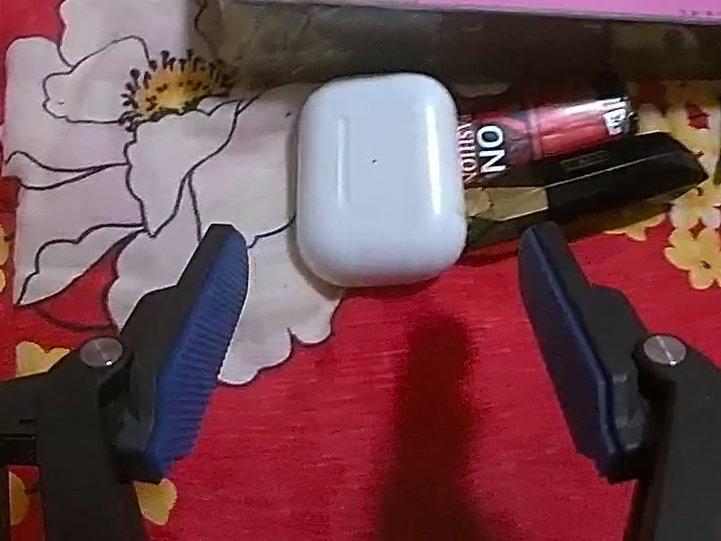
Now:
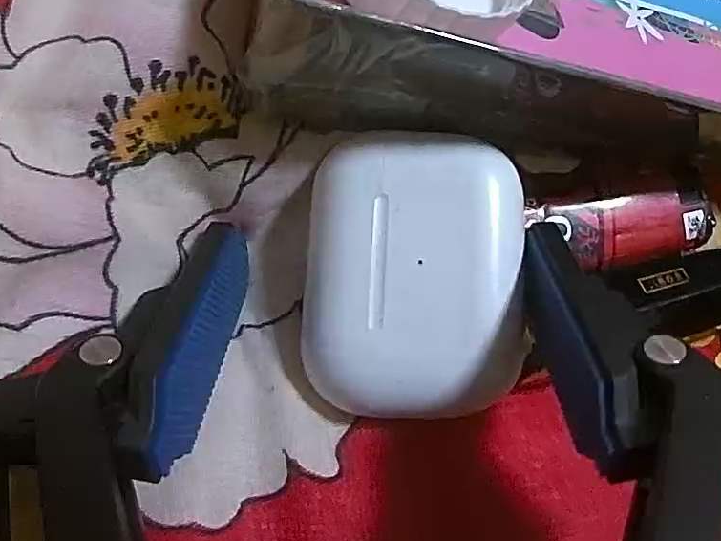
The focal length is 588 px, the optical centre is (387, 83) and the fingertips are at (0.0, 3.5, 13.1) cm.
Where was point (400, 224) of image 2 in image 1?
[357, 141]
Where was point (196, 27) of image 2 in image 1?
[190, 30]
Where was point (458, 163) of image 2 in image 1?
[400, 94]
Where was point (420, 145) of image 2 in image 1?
[370, 85]
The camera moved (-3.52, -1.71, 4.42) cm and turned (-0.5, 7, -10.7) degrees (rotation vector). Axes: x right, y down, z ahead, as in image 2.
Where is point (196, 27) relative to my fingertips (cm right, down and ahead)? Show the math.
Match in image 1: (190, 30)
Lens distortion: small
Without the rotation = (190, 30) rotated by (0.5, -7, 10.7) degrees = (121, -22)
Parallax in x = 121 - 196 = -75 px
Pixels from centre = 121 - 387 = -266 px
Depth = (focal length · move right - pixels from centre · move ahead) / parallax = (588 · (-3.52) - (-266) · 4.42) / (-75) = (-2069.76 - (-1175.72)) / (-75) = -894.04 / (-75) = 11.9 cm
Right of the camera ≈ -4.0 cm
Down from the camera ≈ -1.2 cm
Offset = (right, down, depth) - fingertips = (-4.0, -1.2, 11.9) - (0.0, 3.5, 13.1) = (-4.0, -4.7, -1.2) cm
Between the fingers? no
